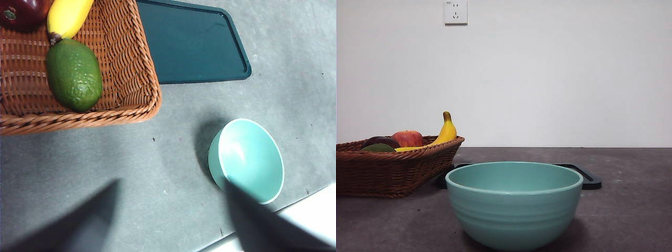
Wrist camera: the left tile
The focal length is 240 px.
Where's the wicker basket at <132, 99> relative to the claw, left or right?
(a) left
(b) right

a

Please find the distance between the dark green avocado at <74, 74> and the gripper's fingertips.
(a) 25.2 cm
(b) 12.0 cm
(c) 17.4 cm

c

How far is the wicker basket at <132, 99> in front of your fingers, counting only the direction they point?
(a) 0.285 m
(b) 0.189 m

b

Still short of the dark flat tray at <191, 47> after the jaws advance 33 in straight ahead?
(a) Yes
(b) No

b

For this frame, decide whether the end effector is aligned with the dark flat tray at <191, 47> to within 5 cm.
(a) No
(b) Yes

a

